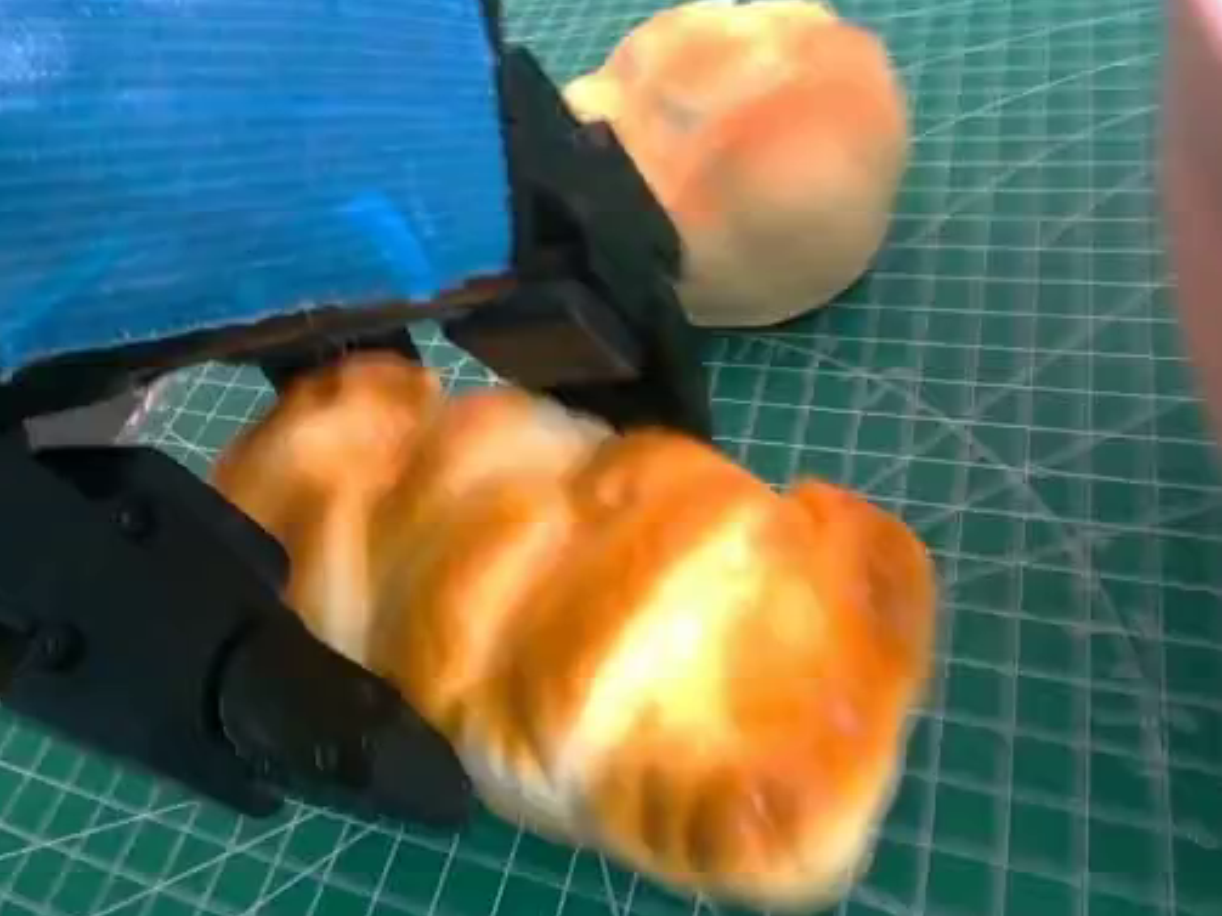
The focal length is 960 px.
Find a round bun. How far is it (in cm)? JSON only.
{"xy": [747, 154], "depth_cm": 17.8}
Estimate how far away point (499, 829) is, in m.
0.151
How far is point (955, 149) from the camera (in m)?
0.222
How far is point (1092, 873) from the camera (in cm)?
12.7
